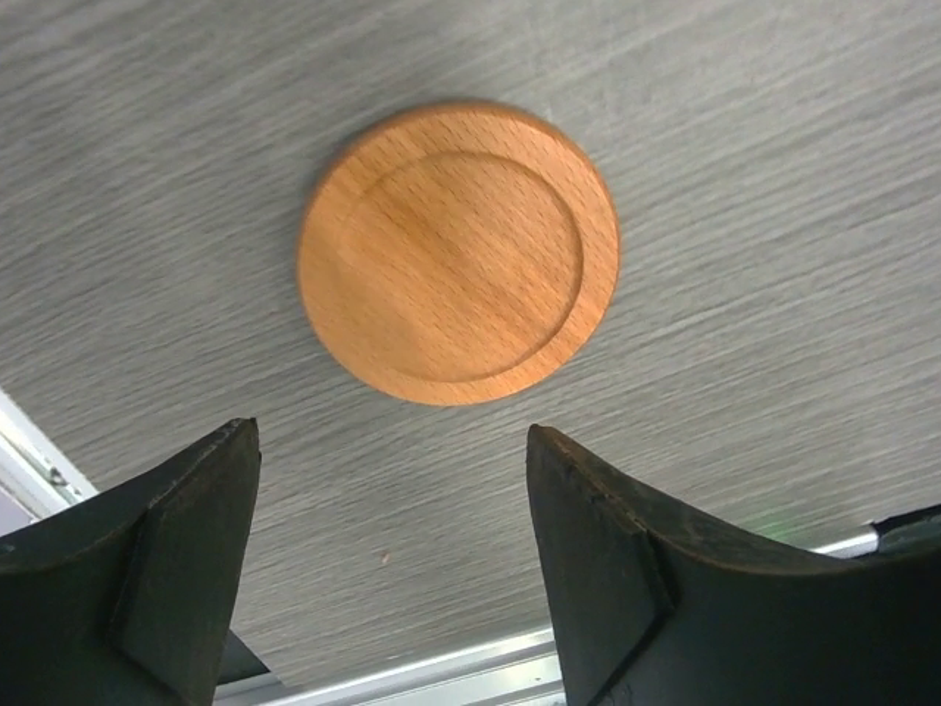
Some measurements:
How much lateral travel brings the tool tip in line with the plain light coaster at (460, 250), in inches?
right: 0.7 in

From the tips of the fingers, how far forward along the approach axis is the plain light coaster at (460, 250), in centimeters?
5.2 cm

